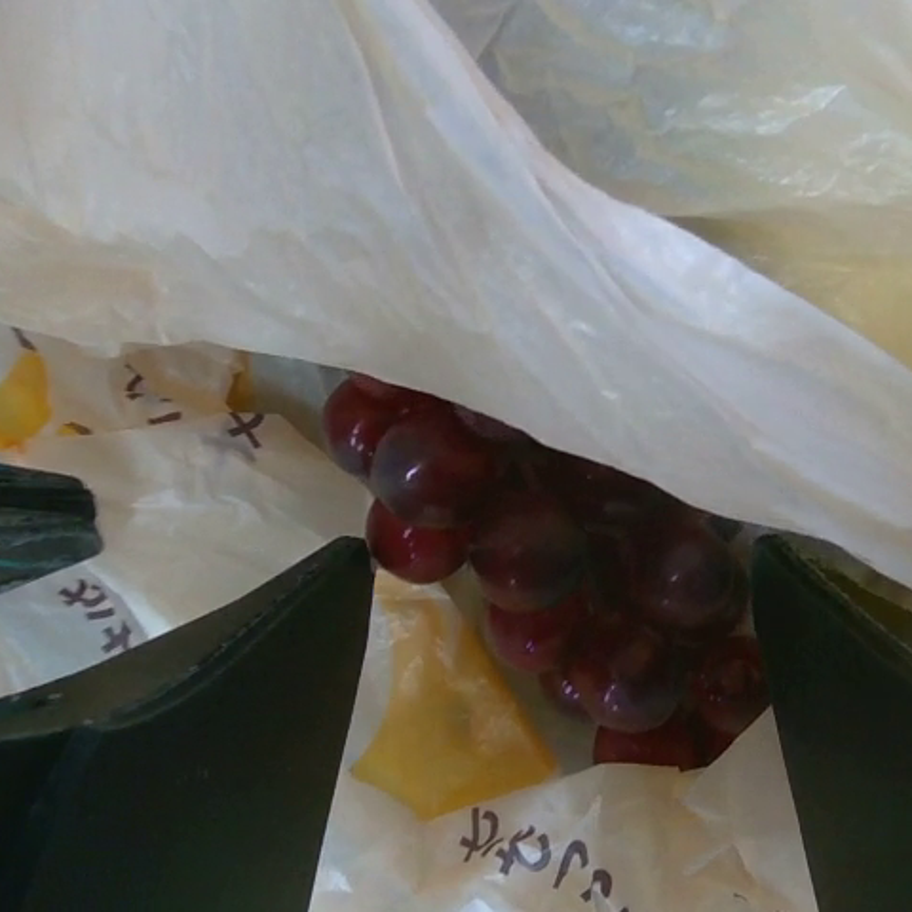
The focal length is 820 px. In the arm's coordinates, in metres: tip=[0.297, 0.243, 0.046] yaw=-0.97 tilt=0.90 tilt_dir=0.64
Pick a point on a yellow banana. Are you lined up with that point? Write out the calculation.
Yellow banana: at (25, 409)
Where the gripper would land if lowered vertically: (561, 553)
Error right in the picture ≈ -0.110 m
Error up in the picture ≈ 0.028 m
Picture right, in the arm's axes = (cos(yaw), sin(yaw)) = (cos(-0.97), sin(-0.97)) = (0.565, -0.825)
Picture up, in the arm's axes = (-sin(yaw), cos(yaw)) = (0.825, 0.565)
Move = error right × picture right + error up × picture up = -0.110 × (0.565, -0.825) + 0.028 × (0.825, 0.565) = (-0.039, 0.107) m
New position = tip + move = (0.297, 0.243) + (-0.039, 0.107) = (0.258, 0.350) m
Distance to move = √((-0.039)² + 0.107²) = 0.114 m
Lined up (within 0.02 m)? 0.114 ≥ 0.02, so no
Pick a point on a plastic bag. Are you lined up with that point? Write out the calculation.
Plastic bag: at (249, 175)
Where the gripper would land if lowered vertically: (561, 553)
Error right in the picture ≈ -0.041 m
Error up in the picture ≈ 0.056 m
Picture right, in the arm's axes = (cos(yaw), sin(yaw)) = (cos(-0.97), sin(-0.97)) = (0.565, -0.825)
Picture up, in the arm's axes = (-sin(yaw), cos(yaw)) = (0.825, 0.565)
Move = error right × picture right + error up × picture up = -0.041 × (0.565, -0.825) + 0.056 × (0.825, 0.565) = (0.023, 0.065) m
New position = tip + move = (0.297, 0.243) + (0.023, 0.065) = (0.320, 0.308) m
Distance to move = √(0.023² + 0.065²) = 0.069 m
Lined up (within 0.02 m)? 0.069 ≥ 0.02, so no
